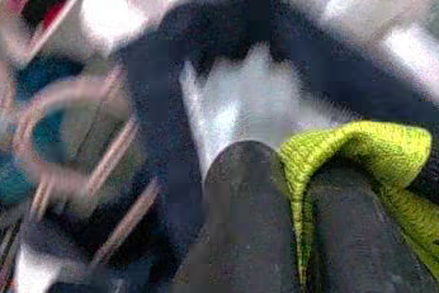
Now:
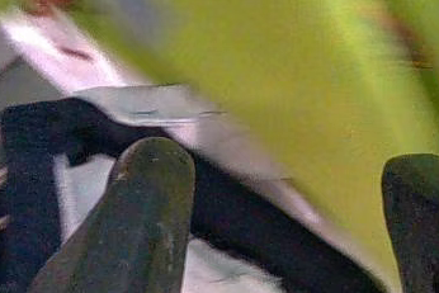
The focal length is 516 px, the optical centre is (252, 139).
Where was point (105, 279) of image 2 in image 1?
on the gripper
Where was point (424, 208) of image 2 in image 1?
on the gripper
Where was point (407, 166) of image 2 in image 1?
on the gripper
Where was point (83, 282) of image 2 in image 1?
on the gripper
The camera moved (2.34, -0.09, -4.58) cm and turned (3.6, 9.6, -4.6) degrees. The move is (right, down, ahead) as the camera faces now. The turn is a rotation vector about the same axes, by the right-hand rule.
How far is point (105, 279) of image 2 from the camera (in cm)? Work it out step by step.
In image 1: it moves with the camera, so can't triangulate
Depth ≈ 5.9 cm
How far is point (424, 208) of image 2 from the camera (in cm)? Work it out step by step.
In image 1: it moves with the camera, so can't triangulate
Depth ≈ 8.0 cm
